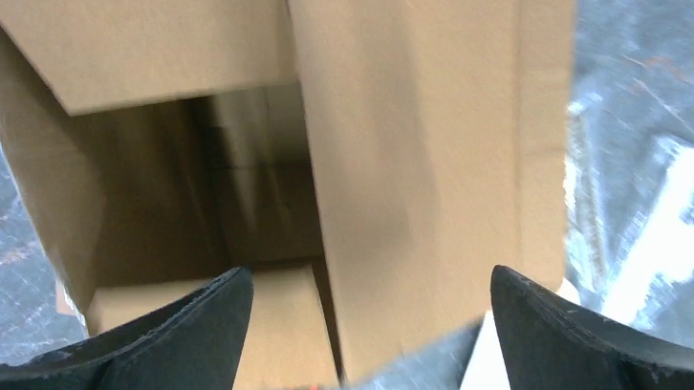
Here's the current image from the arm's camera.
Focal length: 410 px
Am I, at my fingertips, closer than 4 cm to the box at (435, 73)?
no
